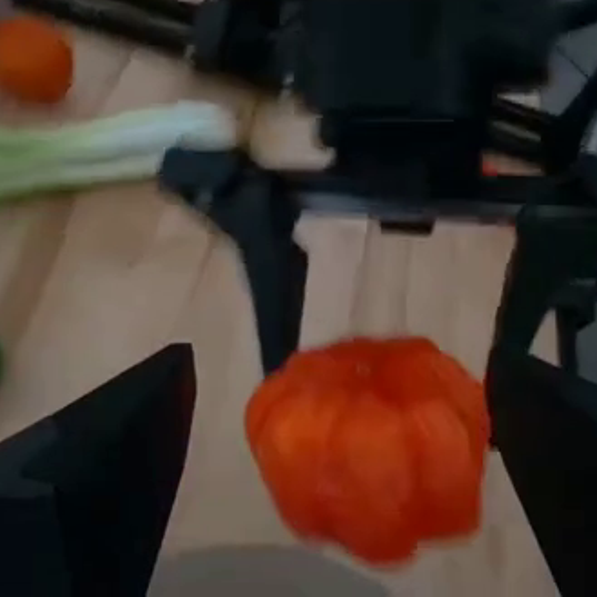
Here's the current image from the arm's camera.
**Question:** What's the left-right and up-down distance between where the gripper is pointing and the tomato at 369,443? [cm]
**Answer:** 1.0 centimetres right, 4.7 centimetres down

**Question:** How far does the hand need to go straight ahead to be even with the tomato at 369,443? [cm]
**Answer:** 4.4 centimetres

